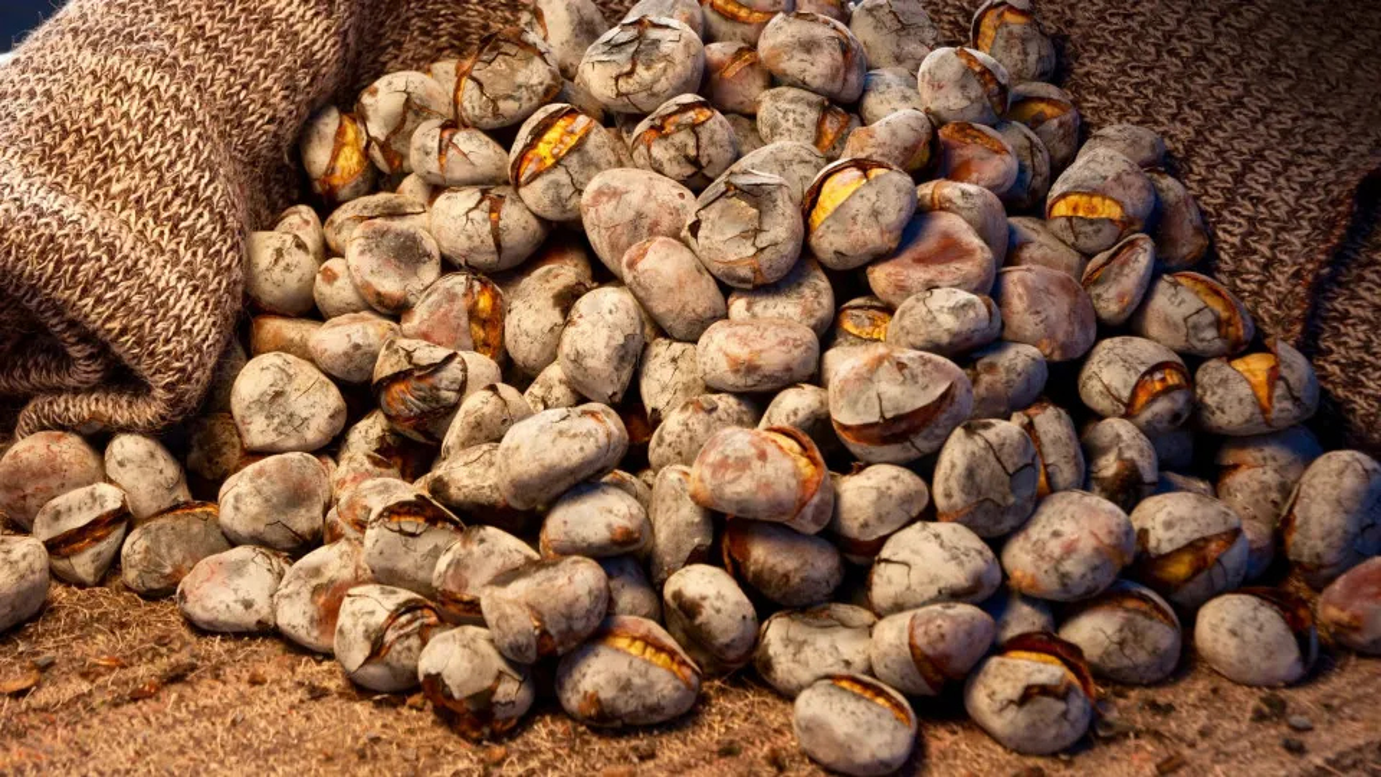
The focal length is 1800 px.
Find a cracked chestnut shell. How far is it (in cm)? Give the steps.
Position in the image: (627, 675)
Opposite edges: (557, 679), (699, 672)
Size in pixels = sqrt((699 - 557)^2 + (679 - 672)^2) = 142 px
True size ≈ 3.0 cm
Depth = focal length * true size / size in pixels = 1800 * 3.0 / 142 = 38.0 cm
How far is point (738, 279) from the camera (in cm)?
42.6
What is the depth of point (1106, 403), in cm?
43.2
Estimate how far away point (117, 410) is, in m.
0.453
